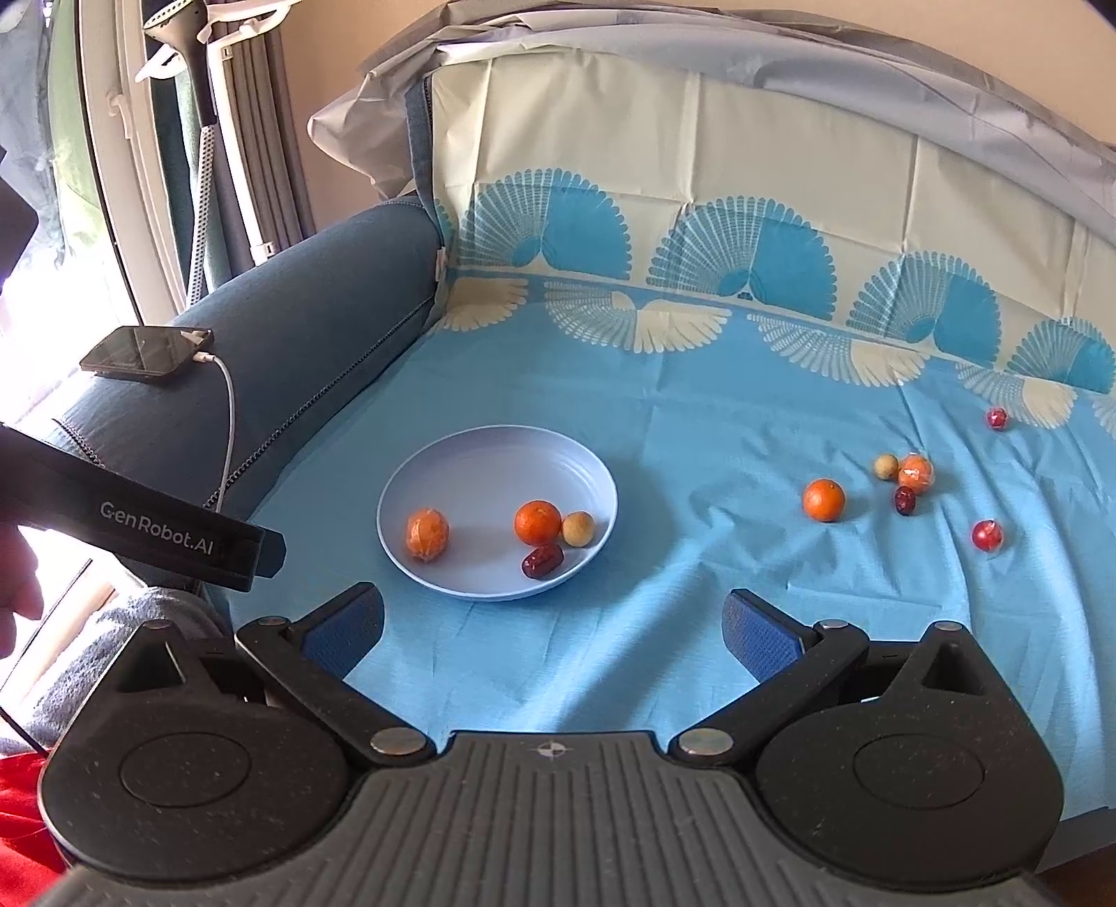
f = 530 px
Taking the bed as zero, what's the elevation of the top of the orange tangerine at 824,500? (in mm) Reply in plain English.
It reaches 24 mm.

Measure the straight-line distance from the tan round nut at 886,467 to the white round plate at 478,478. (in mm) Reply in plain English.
Roughly 394 mm.

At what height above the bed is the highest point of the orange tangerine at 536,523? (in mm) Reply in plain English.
It reaches 29 mm.

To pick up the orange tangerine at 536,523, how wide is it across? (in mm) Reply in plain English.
Something like 37 mm.

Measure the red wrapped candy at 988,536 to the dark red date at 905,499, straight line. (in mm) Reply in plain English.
The distance is about 94 mm.

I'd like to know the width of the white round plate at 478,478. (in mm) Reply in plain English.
The white round plate at 478,478: about 194 mm.

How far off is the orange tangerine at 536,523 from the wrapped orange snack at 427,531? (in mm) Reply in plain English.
~83 mm

